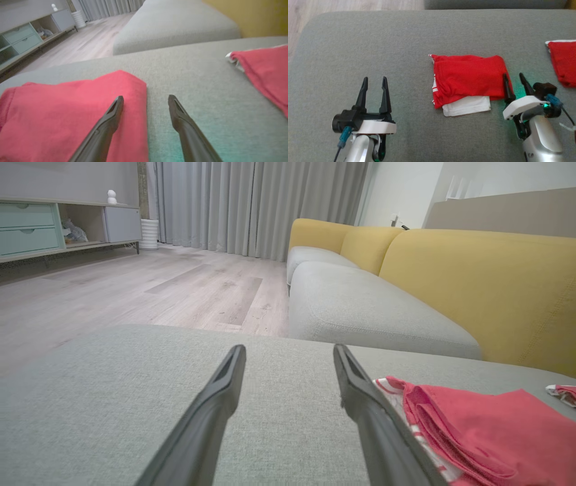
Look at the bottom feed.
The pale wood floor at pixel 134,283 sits 1583 millimetres from the camera.
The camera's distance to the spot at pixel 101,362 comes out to 268 millimetres.
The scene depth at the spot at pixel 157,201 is 3127 millimetres.
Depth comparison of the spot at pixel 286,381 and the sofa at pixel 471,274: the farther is the sofa at pixel 471,274.
